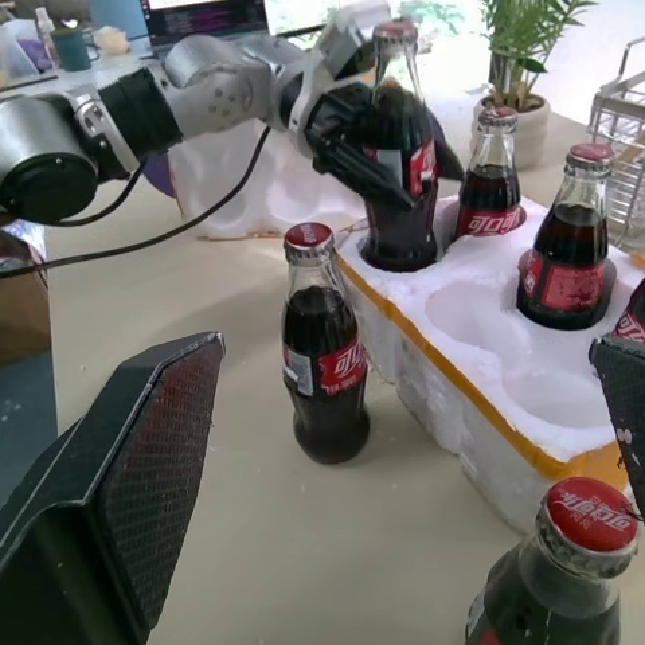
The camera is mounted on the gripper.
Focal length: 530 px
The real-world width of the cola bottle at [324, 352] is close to 47 millimetres.
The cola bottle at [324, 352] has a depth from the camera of 313 millimetres.
